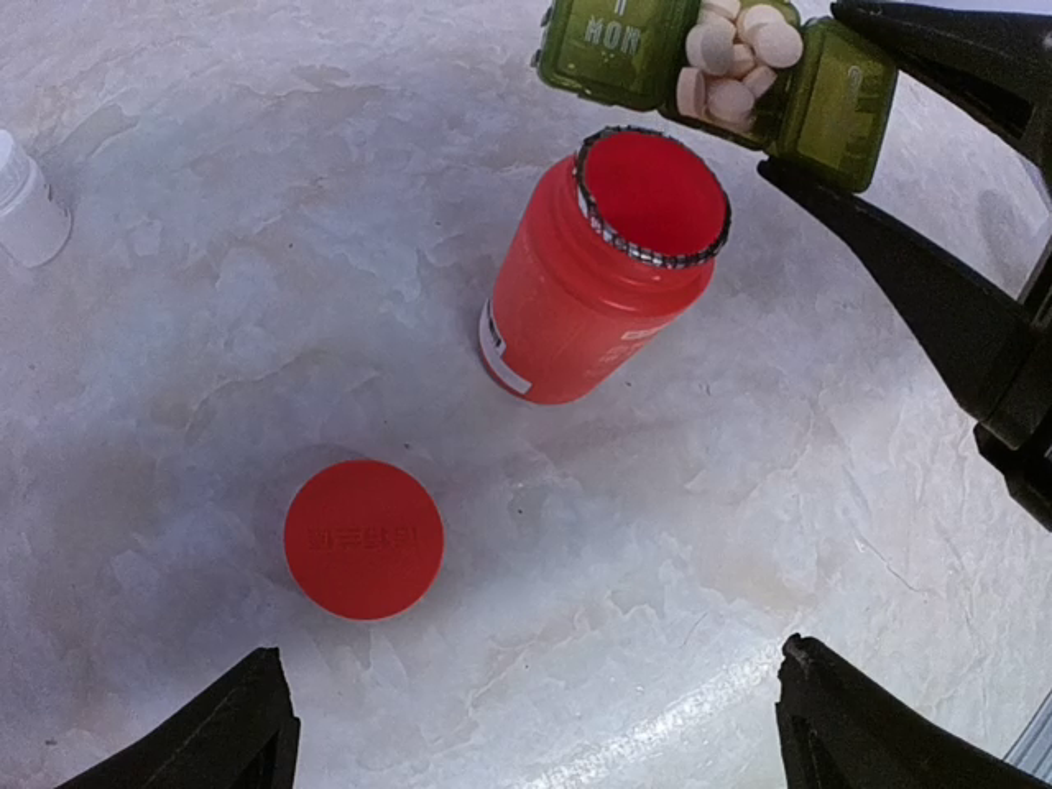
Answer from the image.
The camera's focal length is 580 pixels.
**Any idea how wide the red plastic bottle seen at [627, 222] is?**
Somewhere near 4.8 cm.

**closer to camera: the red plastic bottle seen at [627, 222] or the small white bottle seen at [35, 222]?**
The red plastic bottle is nearer the lens.

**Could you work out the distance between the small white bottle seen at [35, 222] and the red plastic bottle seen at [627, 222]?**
About 22.1 cm apart.

